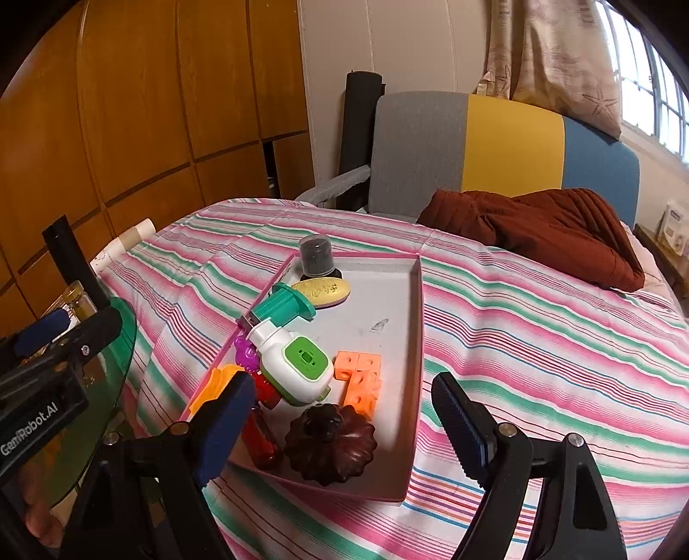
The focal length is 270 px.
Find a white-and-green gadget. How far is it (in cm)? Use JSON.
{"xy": [297, 366], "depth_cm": 19.7}
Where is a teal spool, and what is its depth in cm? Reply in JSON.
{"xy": [286, 305], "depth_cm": 29.0}
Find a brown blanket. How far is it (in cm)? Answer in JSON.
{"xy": [538, 228], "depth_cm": 37.2}
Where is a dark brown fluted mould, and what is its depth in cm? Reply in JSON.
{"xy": [330, 443], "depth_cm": 15.0}
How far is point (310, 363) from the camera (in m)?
0.206
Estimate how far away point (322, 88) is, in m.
1.095
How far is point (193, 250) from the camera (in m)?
0.513
